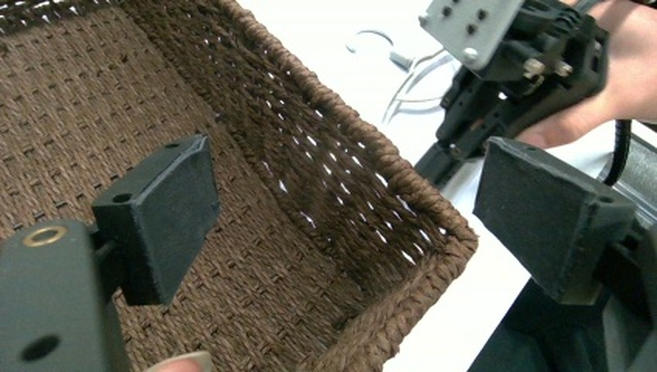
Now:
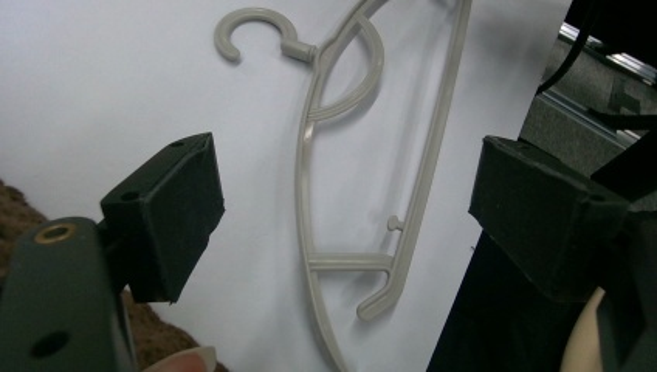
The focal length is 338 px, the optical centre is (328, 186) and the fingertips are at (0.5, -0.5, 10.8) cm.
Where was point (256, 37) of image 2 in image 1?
[370, 39]
